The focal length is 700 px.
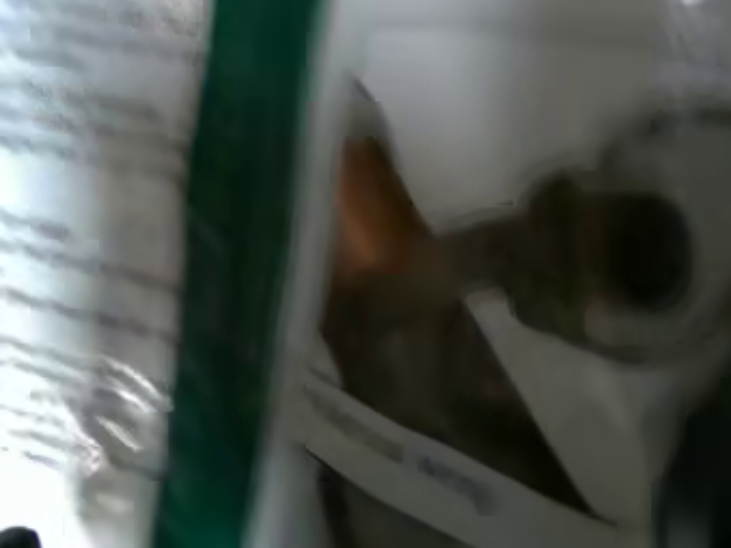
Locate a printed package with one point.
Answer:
(503, 318)

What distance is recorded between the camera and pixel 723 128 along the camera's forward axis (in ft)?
0.282

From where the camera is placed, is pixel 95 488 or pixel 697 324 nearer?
pixel 697 324

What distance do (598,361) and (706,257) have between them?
0.019 meters

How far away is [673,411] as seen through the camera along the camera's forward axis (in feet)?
0.299

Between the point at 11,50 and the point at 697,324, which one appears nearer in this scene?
the point at 697,324

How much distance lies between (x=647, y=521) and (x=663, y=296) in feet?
0.103

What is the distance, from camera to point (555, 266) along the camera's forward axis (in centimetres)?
9.3

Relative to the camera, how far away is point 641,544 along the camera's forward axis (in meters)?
0.094

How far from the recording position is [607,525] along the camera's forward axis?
95 millimetres

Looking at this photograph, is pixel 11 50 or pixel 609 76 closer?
pixel 609 76

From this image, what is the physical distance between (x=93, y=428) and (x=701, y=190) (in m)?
0.098

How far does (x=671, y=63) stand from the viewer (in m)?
0.087

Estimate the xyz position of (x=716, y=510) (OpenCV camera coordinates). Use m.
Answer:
(0.047, 0.032, 0.091)

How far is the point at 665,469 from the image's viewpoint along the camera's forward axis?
0.092 m

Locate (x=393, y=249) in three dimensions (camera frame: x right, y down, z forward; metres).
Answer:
(0.004, -0.003, 0.098)

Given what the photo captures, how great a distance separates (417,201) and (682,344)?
0.040 metres

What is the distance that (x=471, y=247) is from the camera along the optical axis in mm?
95
